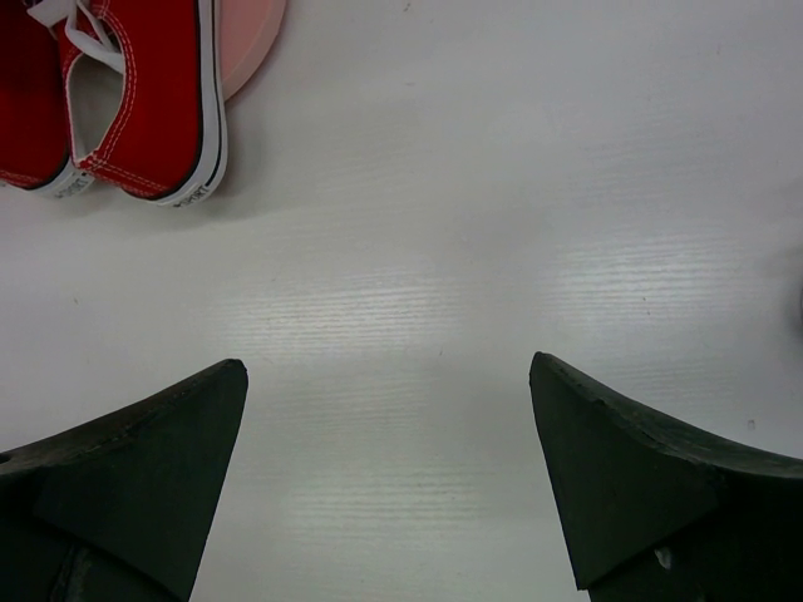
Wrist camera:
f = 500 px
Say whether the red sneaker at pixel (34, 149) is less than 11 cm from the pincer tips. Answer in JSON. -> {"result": false}
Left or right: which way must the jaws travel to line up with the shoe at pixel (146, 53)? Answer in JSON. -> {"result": "left"}
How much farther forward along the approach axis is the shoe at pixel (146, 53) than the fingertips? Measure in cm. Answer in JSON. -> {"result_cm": 17.9}
